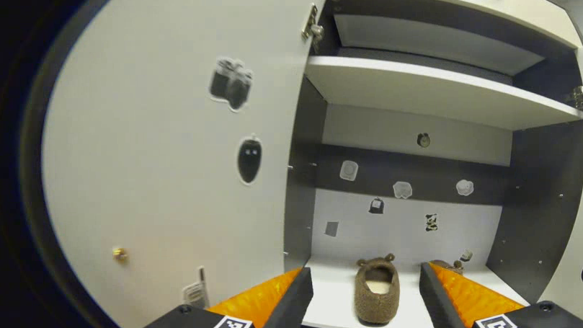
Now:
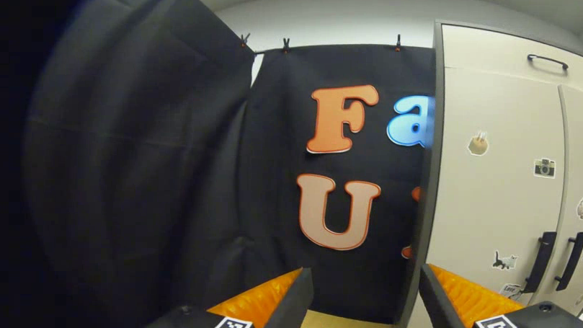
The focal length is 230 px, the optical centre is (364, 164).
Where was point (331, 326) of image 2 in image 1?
hidden
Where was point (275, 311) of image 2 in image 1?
on the gripper
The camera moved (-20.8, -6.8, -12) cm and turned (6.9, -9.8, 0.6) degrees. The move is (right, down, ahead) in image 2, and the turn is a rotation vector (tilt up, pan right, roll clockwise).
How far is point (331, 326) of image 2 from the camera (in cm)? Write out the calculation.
In image 1: hidden, so can't triangulate
Estimated depth ≈ 73.5 cm
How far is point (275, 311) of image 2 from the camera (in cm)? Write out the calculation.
In image 1: it moves with the camera, so can't triangulate
Estimated depth ≈ 8.4 cm
